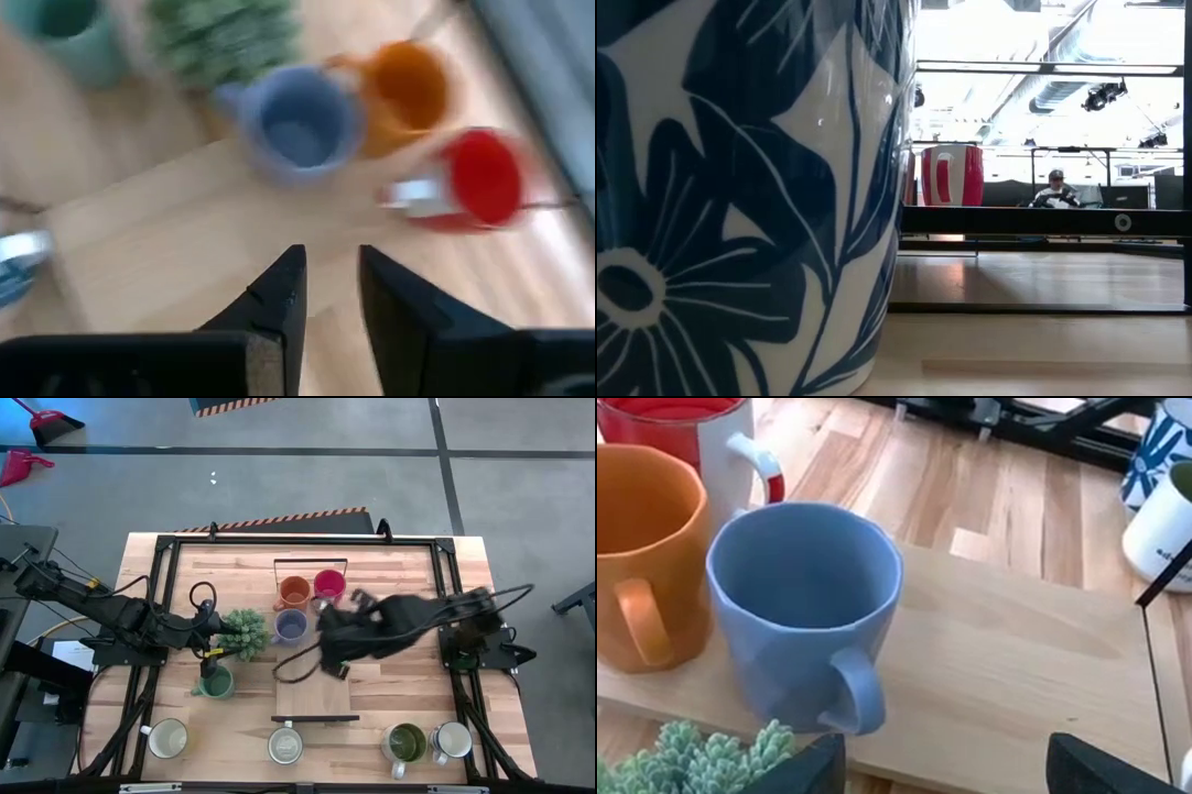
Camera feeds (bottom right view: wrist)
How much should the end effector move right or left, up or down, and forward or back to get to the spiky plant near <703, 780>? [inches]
left: 3.4 inches, down: 1.8 inches, forward: 2.4 inches
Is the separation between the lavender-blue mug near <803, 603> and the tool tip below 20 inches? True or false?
true
